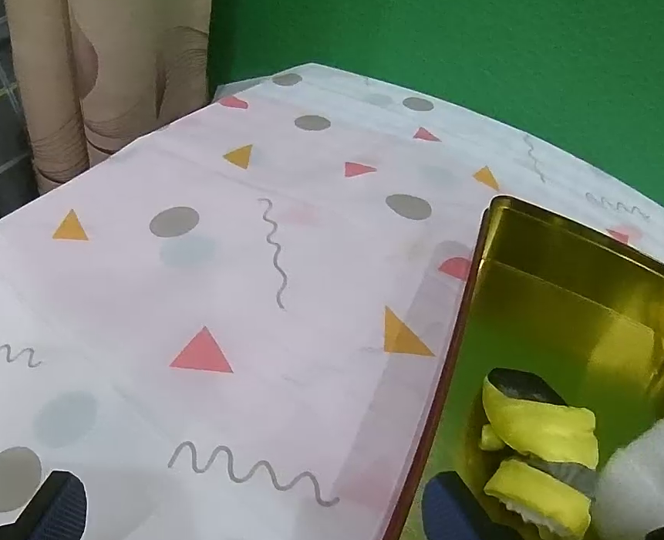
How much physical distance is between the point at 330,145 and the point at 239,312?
0.637ft

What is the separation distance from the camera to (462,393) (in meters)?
0.214

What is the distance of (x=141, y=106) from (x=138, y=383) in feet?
1.136

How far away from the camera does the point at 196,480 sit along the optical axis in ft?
0.555

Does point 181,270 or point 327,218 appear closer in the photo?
point 181,270

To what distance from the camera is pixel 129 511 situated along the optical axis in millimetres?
155

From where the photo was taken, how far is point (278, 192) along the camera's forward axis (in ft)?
1.053

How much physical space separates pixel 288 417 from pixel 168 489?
2.35 inches

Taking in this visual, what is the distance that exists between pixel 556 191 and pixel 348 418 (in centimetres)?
28.7

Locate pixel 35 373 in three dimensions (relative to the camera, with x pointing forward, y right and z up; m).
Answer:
(0.195, -0.143, -0.047)

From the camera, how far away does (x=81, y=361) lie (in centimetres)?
20.4

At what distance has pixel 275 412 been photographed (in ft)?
0.646

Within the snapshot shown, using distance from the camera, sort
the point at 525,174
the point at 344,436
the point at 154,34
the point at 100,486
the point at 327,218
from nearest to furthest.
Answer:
the point at 100,486 < the point at 344,436 < the point at 327,218 < the point at 525,174 < the point at 154,34

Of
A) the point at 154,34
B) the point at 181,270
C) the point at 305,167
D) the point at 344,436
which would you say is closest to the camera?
the point at 344,436

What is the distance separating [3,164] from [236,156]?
0.472 metres

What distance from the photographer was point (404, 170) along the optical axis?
360mm

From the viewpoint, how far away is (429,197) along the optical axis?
0.334 meters

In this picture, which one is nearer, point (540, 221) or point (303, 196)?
point (540, 221)

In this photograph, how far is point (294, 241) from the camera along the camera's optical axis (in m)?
0.283

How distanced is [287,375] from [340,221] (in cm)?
12.1

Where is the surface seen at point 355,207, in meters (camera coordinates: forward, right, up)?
(0.314, 0.016, 0.041)

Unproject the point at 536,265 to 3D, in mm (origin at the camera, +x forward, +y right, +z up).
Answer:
(274, 126, 6)

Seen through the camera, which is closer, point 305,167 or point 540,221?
point 540,221
